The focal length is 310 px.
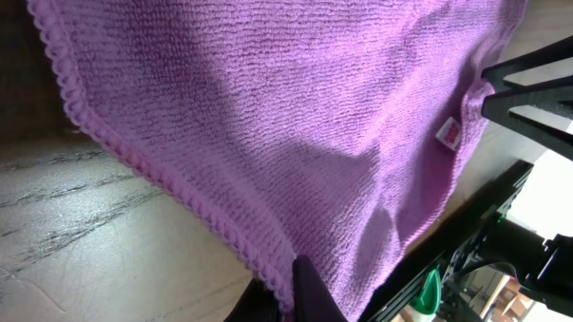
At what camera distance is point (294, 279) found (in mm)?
78

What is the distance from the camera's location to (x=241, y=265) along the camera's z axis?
0.162 m

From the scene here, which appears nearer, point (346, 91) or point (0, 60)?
point (0, 60)

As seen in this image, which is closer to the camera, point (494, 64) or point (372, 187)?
point (372, 187)

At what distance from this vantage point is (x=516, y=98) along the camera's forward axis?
189 millimetres

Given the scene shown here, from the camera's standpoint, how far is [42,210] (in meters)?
0.089

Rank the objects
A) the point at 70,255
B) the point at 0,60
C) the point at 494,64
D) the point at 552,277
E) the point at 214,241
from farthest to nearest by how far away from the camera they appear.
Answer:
1. the point at 552,277
2. the point at 494,64
3. the point at 214,241
4. the point at 70,255
5. the point at 0,60

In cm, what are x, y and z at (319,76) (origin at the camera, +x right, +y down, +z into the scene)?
(1.4, -3.6, 13.0)

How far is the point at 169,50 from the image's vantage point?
0.088 m

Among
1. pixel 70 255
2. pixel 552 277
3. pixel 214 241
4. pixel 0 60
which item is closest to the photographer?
pixel 0 60

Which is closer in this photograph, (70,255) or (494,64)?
(70,255)

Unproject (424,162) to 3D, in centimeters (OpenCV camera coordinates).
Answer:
(10.3, 0.1, 23.0)

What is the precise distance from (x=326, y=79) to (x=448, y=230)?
331mm

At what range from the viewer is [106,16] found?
3.01 inches

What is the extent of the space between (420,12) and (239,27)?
0.108 m

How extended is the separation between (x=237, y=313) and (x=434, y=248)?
1.171 ft

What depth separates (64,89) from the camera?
0.075 m

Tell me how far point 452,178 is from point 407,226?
61mm

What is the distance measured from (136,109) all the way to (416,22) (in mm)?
144

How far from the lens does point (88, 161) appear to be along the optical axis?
0.091m

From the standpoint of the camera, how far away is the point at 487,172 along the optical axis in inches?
16.31

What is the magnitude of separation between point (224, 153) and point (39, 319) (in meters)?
0.084

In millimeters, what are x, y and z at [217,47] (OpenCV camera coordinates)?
(-22, -36, 96)
